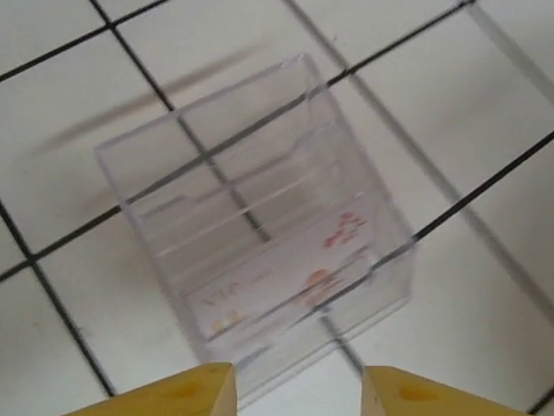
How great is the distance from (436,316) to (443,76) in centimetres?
14.4

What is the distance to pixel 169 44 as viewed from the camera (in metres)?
0.308

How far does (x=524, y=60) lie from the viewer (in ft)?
1.075

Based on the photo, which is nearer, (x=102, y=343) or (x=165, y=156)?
(x=102, y=343)

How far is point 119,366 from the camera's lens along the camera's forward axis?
0.815 feet

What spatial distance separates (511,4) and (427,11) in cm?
6.0

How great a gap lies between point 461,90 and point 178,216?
7.16 inches

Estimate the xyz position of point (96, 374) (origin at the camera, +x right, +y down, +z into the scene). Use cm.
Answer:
(-8.2, 7.6, 24.6)

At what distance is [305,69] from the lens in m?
0.309

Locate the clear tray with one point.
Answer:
(206, 107)

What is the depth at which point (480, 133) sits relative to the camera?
30.7cm

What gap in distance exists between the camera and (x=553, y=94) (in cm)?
32.1

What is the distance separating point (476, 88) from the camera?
1.040ft

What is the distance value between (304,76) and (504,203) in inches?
5.27

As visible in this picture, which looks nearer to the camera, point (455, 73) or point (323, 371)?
point (323, 371)

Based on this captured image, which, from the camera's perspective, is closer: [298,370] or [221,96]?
[298,370]

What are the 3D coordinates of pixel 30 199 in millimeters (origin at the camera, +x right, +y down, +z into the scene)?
(-123, -4, 271)

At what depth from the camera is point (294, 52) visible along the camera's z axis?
31.5 centimetres
